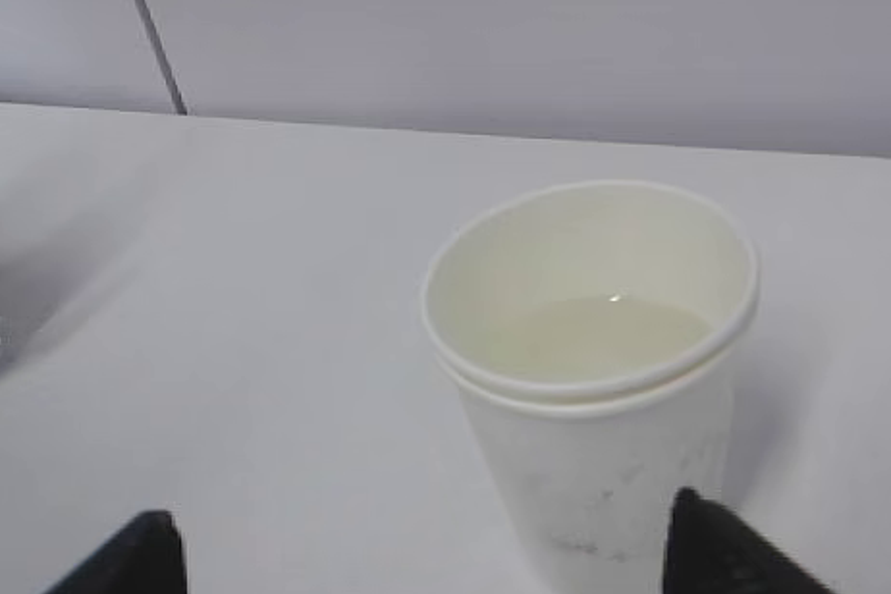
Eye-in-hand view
1. Are the parallel jaws to the right of the cup? Reply YES or NO.
NO
2. moving the gripper 0.03 m forward: do the fingertips end up past the cup? Reply YES or NO.
NO
